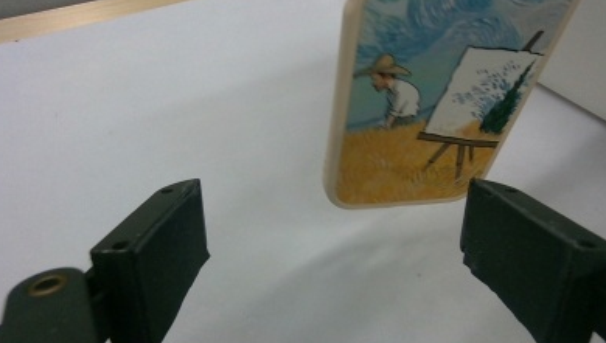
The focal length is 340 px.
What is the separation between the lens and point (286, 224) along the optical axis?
0.656 ft

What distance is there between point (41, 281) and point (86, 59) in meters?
0.291

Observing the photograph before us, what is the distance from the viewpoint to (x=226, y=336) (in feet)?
0.524

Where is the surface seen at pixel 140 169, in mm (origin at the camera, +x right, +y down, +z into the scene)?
(-105, -1, 220)

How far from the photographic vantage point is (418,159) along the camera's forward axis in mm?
151

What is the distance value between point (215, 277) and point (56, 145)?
150 millimetres

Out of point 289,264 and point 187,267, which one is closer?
point 187,267

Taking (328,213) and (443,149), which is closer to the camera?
(443,149)

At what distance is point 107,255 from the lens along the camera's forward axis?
6.5 cm

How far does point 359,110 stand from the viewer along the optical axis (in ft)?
0.434

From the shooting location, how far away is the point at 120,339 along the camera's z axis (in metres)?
0.069

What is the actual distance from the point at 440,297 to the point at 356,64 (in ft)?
0.427

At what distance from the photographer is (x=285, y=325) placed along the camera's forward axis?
6.46 inches

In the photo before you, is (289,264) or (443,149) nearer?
(443,149)

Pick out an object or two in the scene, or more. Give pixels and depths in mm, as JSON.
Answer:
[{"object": "case", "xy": [435, 87], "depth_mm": 132}]

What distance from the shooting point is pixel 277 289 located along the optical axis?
17.5 cm

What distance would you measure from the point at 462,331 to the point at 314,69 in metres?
0.230

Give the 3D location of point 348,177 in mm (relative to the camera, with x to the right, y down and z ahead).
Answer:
(20, 3, 149)
